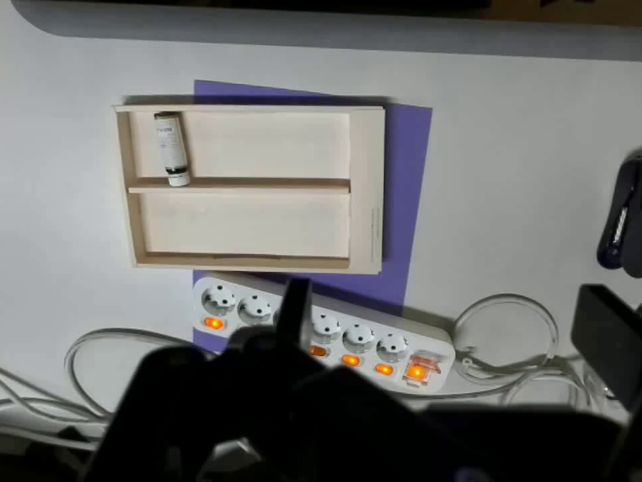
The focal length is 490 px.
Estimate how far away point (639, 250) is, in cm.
52.3
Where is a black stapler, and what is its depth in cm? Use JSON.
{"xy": [635, 217], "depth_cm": 51.5}
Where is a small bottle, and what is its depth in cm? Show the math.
Location: (170, 144)
Edges: (166, 112), (179, 186)
Size in the image = sqrt((179 - 166)^2 + (186 - 112)^2) = 75 px
Physical size: about 7.7 cm
Distance = focal length * physical size / size in the image = 490 * 7.7 / 75 = 50.3 cm
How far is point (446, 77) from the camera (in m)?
0.51
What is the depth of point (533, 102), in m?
0.52
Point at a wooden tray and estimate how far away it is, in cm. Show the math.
Location: (366, 201)
Edges: (123, 179), (384, 186)
Size in the image = sqrt((384 - 123)^2 + (186 - 179)^2) = 261 px
Physical size: about 28.2 cm
Distance = focal length * physical size / size in the image = 490 * 28.2 / 261 = 52.9 cm
